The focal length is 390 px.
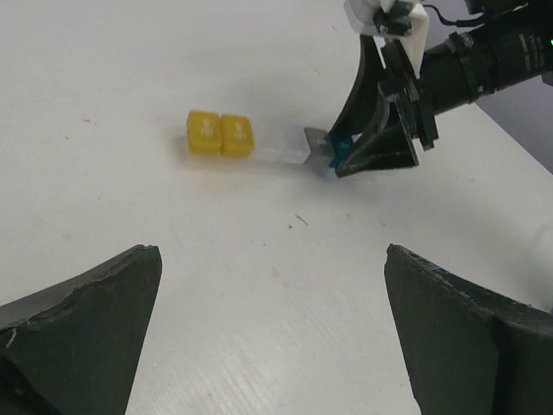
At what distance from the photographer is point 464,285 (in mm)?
101

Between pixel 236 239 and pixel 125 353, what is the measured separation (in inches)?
8.57

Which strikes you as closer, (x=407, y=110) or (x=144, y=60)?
(x=407, y=110)

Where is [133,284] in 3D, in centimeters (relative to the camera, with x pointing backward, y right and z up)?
(-12.3, -4.6, -2.4)

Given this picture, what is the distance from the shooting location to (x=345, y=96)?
530 mm

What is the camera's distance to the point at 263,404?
26.5 cm

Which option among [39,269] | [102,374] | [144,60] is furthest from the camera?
[144,60]

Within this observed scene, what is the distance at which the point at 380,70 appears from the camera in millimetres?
354

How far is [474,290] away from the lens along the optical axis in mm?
97

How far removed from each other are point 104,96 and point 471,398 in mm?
383

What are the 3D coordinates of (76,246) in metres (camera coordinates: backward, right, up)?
(-0.278, -0.146, -0.028)

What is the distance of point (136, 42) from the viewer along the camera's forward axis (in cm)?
43.2

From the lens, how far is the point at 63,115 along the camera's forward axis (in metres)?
0.339

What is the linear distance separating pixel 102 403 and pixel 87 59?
0.381m

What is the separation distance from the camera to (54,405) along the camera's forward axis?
3.11 inches

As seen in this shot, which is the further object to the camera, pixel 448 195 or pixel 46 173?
pixel 448 195

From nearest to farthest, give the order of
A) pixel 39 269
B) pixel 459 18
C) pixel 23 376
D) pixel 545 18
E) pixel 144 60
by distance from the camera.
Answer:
pixel 23 376 → pixel 39 269 → pixel 545 18 → pixel 144 60 → pixel 459 18

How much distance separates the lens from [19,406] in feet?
0.226

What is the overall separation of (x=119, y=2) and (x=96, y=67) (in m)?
0.132

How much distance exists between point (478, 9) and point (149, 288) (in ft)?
1.044

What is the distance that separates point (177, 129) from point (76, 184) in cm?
11.3

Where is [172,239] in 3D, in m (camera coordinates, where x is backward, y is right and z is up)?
(-0.311, -0.084, -0.026)
